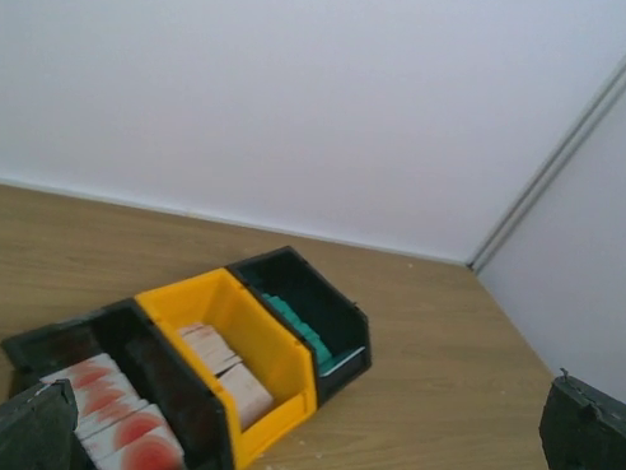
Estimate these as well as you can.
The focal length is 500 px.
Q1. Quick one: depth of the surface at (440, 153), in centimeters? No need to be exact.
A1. approximately 86 cm

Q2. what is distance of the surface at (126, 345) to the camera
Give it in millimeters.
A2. approximately 464 mm

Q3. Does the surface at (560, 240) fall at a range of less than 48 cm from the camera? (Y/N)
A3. N

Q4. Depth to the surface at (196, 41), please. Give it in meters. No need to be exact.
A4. approximately 0.62 m

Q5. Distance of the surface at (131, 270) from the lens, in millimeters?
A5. approximately 603 mm

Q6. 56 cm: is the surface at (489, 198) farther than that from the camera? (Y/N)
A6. Y

